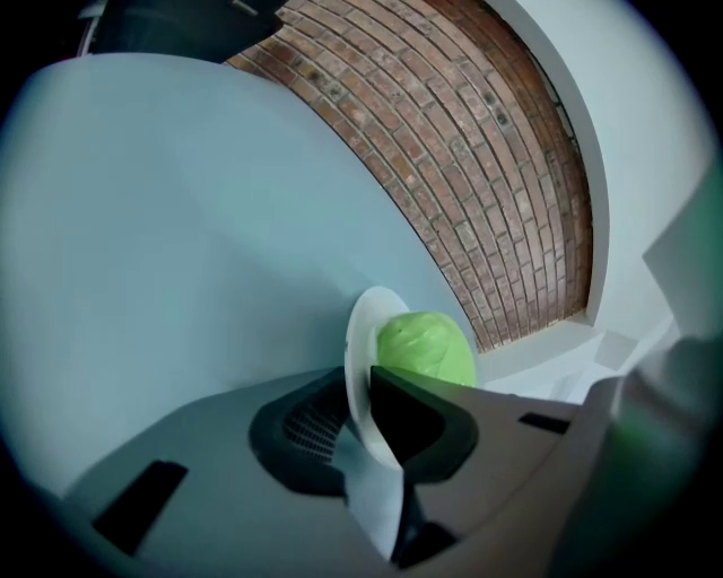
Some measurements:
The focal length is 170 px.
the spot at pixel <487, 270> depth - 0.573 m
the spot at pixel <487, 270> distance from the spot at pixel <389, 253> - 0.534 m
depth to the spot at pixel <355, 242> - 0.206 m
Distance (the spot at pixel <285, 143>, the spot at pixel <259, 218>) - 0.157 m
